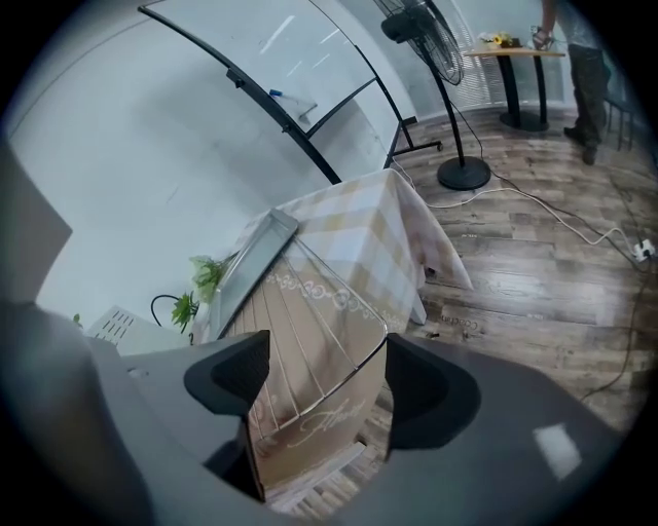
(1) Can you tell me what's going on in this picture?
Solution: A gripper is positioned over a wire rack and a metal tray on a cloth-covered table, with a whiteboard, a standing fan and a person at another table in the background.
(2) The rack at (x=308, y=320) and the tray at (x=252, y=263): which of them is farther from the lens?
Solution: It would be the tray.
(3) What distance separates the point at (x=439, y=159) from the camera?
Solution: It's 1.06 m away.
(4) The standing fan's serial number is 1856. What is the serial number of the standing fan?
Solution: The standing fan's serial number is 1856.
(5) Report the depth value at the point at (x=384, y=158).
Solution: 1.34 m.
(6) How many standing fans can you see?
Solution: Just one.
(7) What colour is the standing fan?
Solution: The standing fan is black.
